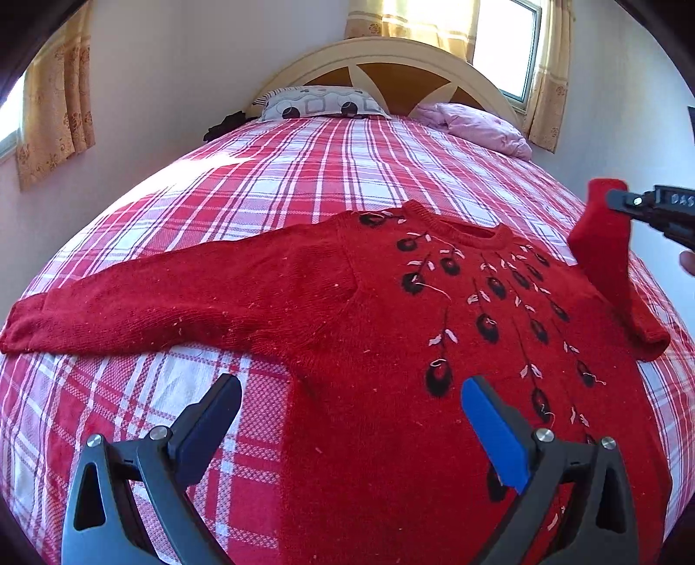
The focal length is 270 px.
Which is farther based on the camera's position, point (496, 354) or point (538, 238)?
point (538, 238)

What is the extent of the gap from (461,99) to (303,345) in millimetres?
1735

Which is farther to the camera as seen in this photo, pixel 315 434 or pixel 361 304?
pixel 361 304

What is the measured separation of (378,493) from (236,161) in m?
0.575

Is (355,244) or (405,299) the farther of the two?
(355,244)

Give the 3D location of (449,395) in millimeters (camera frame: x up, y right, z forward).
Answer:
(-61, 63, 151)

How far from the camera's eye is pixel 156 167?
1174mm

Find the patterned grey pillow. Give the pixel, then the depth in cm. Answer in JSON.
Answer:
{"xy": [321, 101], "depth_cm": 94.0}

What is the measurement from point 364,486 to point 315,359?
8.3 centimetres

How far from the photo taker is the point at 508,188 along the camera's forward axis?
0.533 metres

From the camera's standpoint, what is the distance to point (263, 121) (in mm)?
904

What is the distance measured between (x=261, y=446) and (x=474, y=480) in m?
0.120

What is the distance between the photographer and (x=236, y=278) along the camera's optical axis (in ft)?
0.700

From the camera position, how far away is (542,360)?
0.567ft

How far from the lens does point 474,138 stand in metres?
0.957

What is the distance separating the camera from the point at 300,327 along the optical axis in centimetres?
18.1

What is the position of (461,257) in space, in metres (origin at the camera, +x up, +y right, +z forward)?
(0.043, 0.118, 0.261)

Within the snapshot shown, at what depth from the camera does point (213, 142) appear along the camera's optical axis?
0.649 meters
